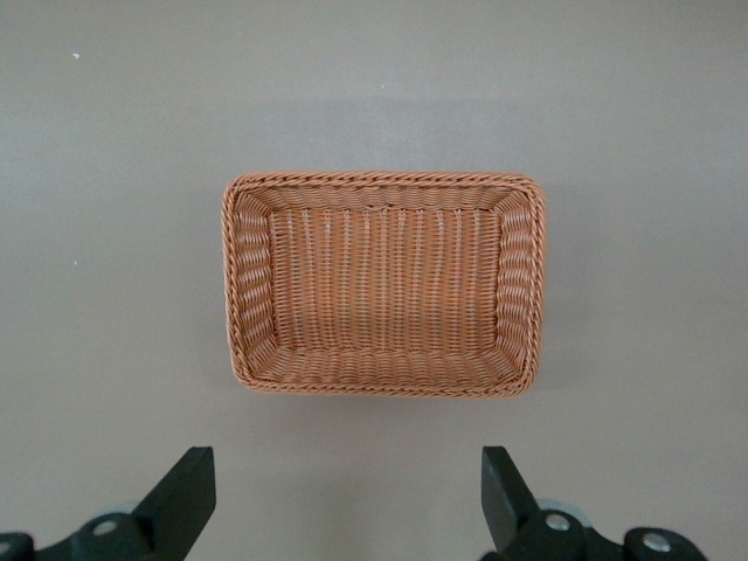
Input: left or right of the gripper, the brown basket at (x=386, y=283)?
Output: right
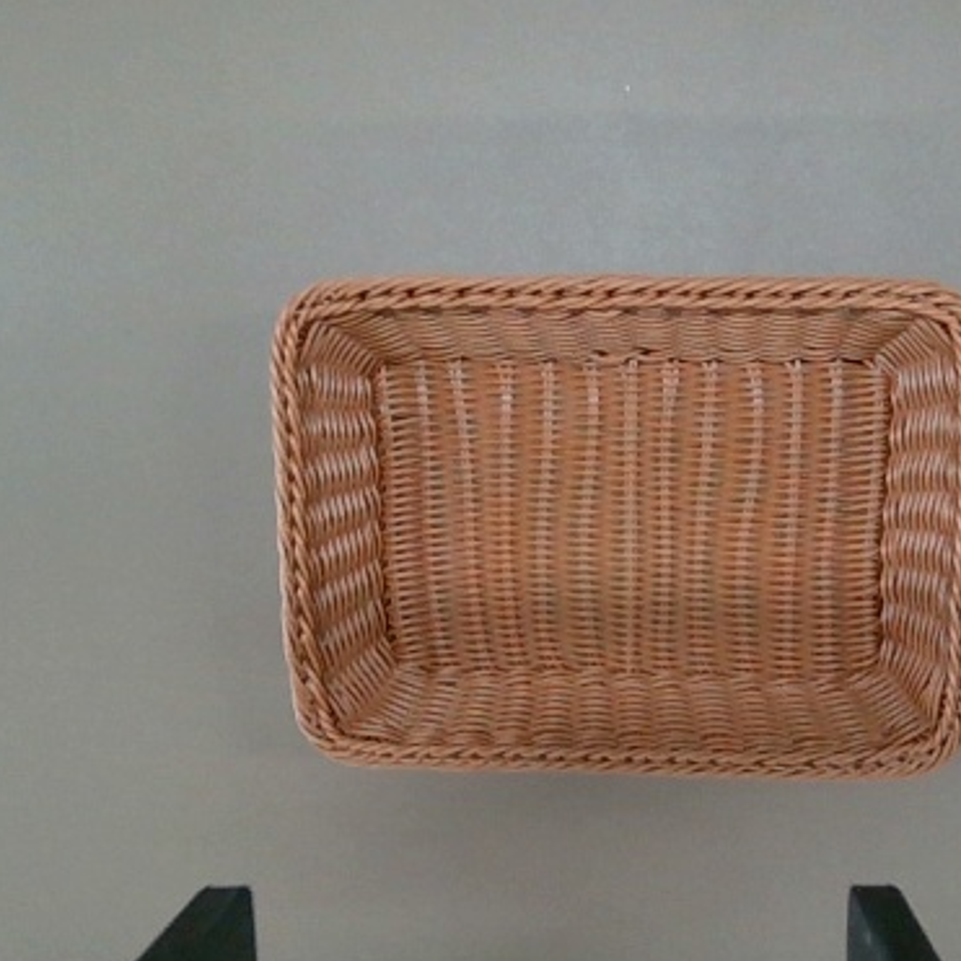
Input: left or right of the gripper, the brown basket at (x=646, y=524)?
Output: right
